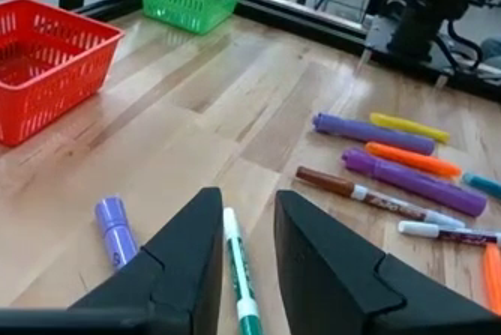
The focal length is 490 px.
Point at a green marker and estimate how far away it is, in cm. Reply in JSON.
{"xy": [248, 314], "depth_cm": 25.6}
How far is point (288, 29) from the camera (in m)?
0.766
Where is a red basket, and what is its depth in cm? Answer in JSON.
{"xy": [5, 63], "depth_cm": 44.5}
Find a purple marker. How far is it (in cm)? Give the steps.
Location: (362, 162)
Edge pixels: (344, 155), (483, 207)
Size in the image = sqrt((483 - 344)^2 + (207 - 155)^2) = 148 px
Real size ≈ 12.3 cm
Depth = focal length * real size / size in the image = 490 * 12.3 / 148 = 40.7 cm
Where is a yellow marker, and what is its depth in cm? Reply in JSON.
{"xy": [381, 119], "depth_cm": 52.4}
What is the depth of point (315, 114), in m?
0.517
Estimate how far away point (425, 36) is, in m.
0.682
